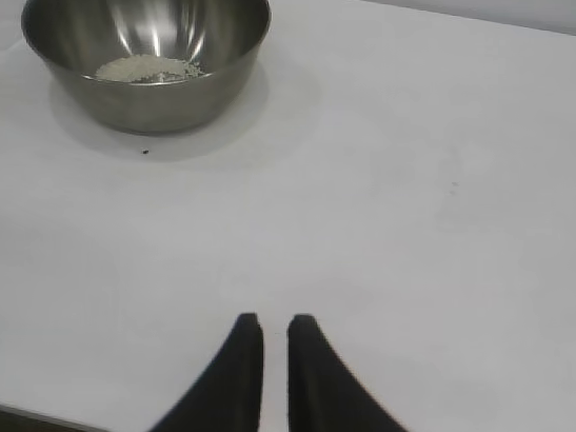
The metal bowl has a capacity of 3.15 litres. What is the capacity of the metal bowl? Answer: 3.15 litres
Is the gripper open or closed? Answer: The gripper looks almost closed, with only a narrow gap between its two dark fingers.
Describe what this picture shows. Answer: A metal bowl with some pale, grainy contents sits on a white surface, with the two dark fingers of a gripper at the bottom of the view.
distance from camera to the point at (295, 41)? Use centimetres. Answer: 60.6 centimetres
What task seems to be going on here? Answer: It isn't clear, as the gripper is holding nothing visible, but the task may involve the bowl or the grains in it.
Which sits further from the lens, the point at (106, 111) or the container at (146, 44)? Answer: the container at (146, 44)
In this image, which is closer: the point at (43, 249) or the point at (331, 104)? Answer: the point at (43, 249)
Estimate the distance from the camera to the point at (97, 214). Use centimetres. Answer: 42.3 centimetres
